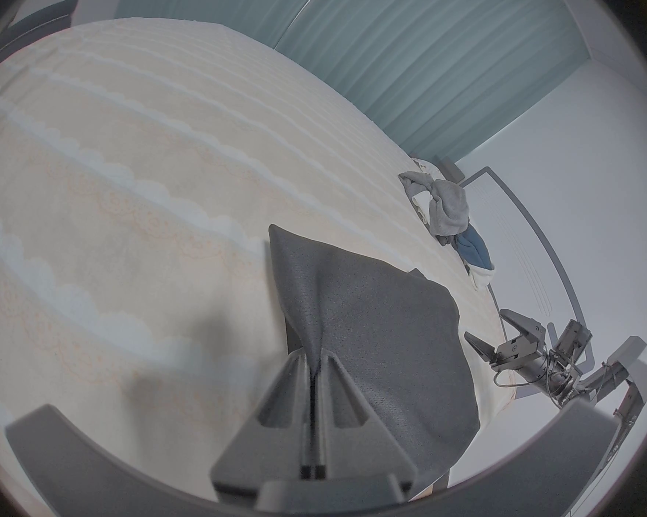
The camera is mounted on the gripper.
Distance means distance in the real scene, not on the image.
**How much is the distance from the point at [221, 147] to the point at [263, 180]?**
2 inches.

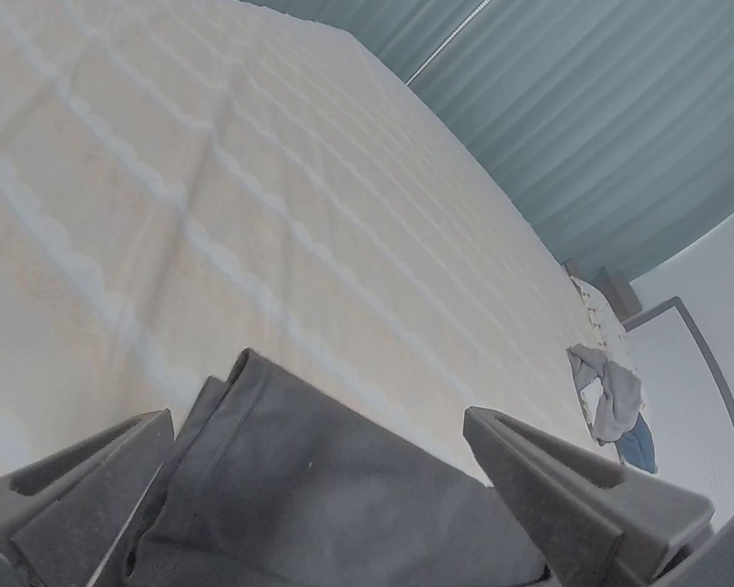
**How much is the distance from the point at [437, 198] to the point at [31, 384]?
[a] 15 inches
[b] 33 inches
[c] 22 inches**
[c] 22 inches

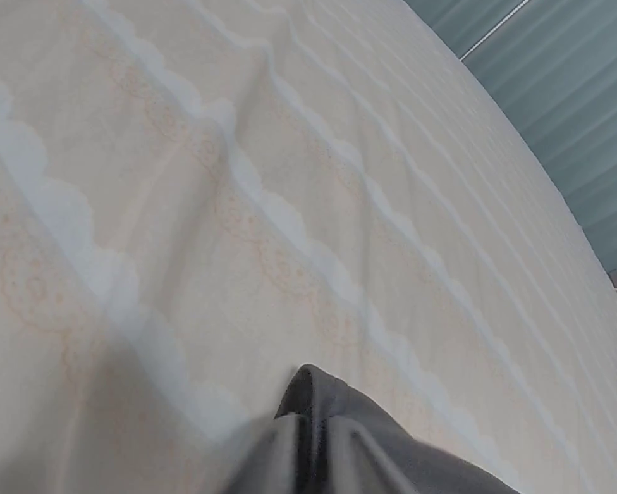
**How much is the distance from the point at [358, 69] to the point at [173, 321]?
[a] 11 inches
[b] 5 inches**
[a] 11 inches

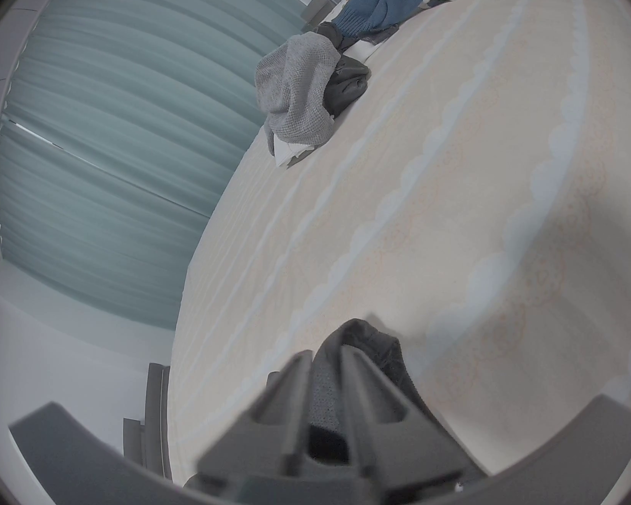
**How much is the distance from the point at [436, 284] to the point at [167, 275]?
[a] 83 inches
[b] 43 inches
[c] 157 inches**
[a] 83 inches

